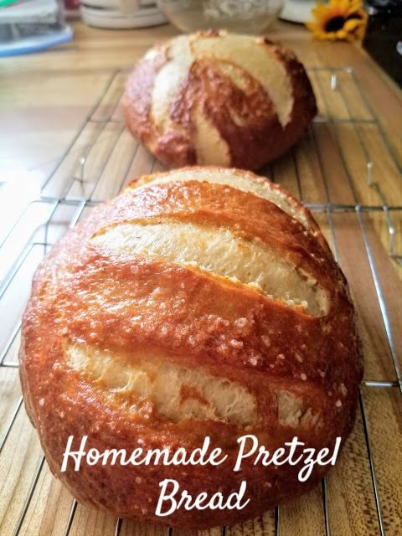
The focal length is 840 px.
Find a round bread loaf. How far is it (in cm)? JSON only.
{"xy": [191, 340], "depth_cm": 42.6}
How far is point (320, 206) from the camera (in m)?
0.631
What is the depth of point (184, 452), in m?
0.414
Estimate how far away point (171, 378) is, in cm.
42.7
